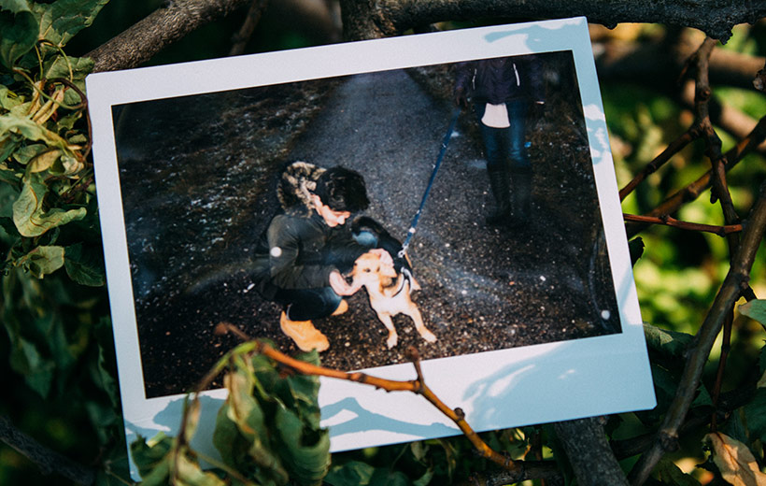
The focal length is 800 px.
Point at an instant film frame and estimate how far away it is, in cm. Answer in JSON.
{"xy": [451, 378], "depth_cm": 16.6}
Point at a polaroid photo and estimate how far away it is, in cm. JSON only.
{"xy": [465, 242], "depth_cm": 17.0}
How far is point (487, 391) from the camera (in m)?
0.17
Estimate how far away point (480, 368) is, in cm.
16.6
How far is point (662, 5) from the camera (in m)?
0.17
